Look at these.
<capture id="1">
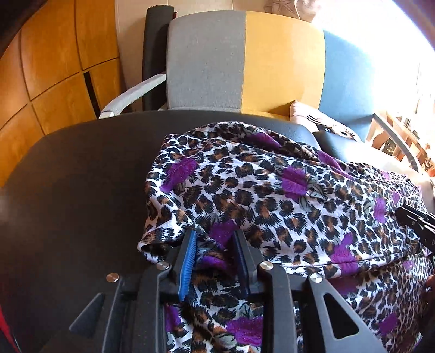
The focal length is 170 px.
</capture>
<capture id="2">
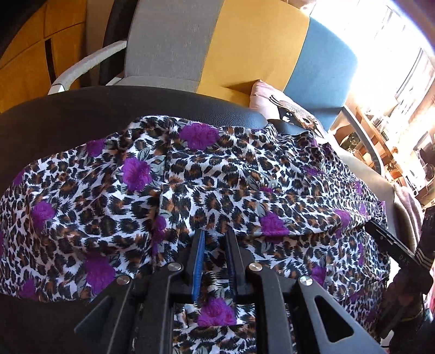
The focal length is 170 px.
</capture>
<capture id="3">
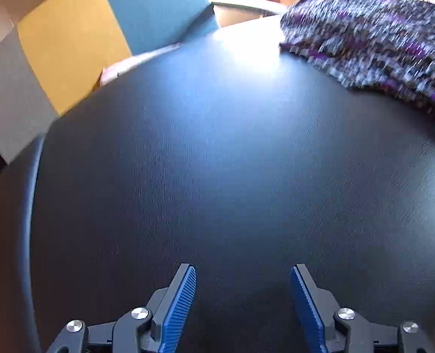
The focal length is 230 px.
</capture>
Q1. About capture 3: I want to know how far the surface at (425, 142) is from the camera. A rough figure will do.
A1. 18 cm.

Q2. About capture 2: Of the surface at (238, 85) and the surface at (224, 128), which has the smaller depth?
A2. The surface at (224, 128).

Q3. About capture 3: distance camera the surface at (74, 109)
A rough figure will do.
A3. 40 cm.

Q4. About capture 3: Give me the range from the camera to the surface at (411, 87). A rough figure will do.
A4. 22 cm.

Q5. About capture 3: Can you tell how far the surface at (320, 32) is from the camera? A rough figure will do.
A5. 31 cm.

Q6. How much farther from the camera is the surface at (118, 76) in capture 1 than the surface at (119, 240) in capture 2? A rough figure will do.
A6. 74 cm.

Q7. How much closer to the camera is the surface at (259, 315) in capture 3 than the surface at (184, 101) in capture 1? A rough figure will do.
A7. 64 cm.

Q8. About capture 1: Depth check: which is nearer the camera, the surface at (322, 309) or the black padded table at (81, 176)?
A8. The surface at (322, 309).

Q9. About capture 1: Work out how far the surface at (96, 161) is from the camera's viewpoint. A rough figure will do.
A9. 25 cm.

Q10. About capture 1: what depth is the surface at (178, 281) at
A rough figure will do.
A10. 7 cm.

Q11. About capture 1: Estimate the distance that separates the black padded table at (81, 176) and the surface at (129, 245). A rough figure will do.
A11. 18 cm.

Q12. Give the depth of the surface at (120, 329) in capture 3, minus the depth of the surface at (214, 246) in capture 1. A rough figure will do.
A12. -6 cm.

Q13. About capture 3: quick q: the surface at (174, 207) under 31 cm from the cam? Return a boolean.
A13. True

